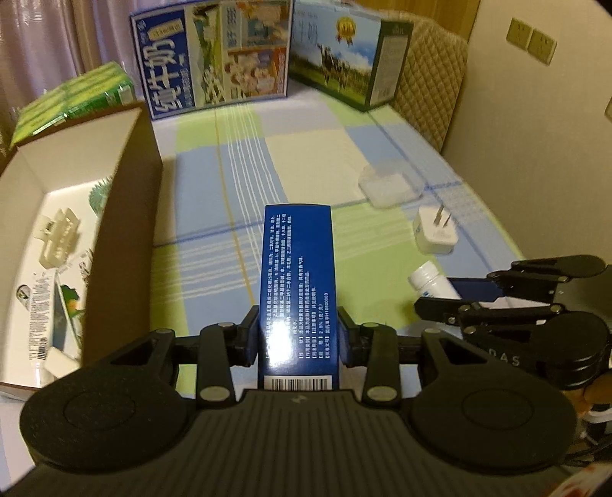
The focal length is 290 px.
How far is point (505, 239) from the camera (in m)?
0.358
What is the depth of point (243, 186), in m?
0.373
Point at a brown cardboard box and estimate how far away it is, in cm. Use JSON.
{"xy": [92, 204], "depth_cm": 29.8}
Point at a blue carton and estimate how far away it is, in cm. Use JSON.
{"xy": [298, 338], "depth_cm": 12.3}
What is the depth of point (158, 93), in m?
0.421
